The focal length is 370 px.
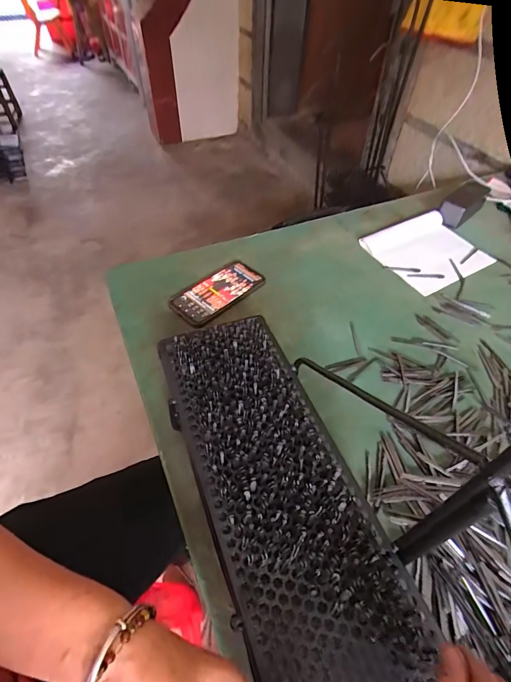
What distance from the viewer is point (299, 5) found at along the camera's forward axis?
1956mm

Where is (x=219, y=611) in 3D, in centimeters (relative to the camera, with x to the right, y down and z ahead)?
(-3.4, 25.5, 35.0)

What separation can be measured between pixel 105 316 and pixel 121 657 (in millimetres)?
1288

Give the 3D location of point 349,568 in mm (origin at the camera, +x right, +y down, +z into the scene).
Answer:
(78, 190, 312)

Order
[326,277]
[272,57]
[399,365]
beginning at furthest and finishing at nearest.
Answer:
1. [272,57]
2. [326,277]
3. [399,365]

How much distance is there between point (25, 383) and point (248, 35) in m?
2.041

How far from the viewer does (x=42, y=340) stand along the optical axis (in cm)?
139.6

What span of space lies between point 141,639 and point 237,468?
15.4 cm

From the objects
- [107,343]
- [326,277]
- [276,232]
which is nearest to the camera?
[326,277]

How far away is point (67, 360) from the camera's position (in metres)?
1.295

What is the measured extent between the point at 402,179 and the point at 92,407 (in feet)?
4.470

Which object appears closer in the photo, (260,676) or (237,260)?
(260,676)

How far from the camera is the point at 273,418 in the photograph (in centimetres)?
39.9

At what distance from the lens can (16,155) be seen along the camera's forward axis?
85.43 inches

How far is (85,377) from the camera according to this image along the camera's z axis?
4.105 feet

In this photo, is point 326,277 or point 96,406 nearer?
point 326,277

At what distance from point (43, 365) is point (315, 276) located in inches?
43.00

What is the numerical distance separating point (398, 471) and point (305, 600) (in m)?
0.194

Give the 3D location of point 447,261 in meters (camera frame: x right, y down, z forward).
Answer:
(0.369, -0.153, 0.716)

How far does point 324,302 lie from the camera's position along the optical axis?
629 mm

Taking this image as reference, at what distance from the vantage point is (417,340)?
58.6 centimetres

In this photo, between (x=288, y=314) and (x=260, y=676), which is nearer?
(x=260, y=676)

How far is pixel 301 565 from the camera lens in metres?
0.315
